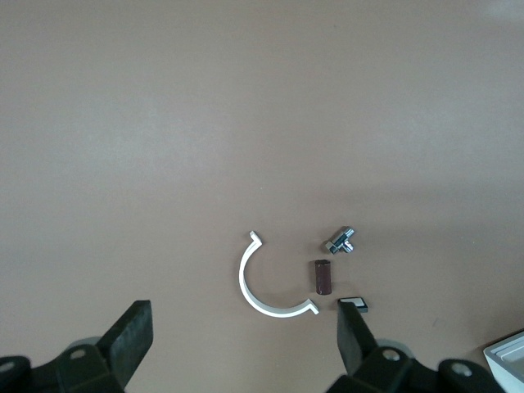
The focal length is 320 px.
### Which way, and how far, should the hand shift sideways to be centered on the dark cylinder (centimetres)? Round it. Answer in JSON. Use signs: + is right.
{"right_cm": 12}

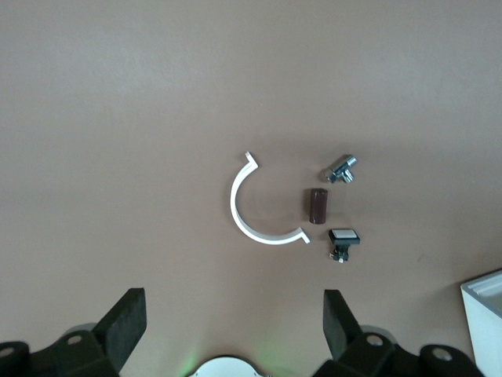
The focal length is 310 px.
### Which way, and how far, should the hand shift sideways to be centered on the dark cylinder (centimetres)? Round it. Answer in JSON. Use signs: + is right.
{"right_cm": 12}

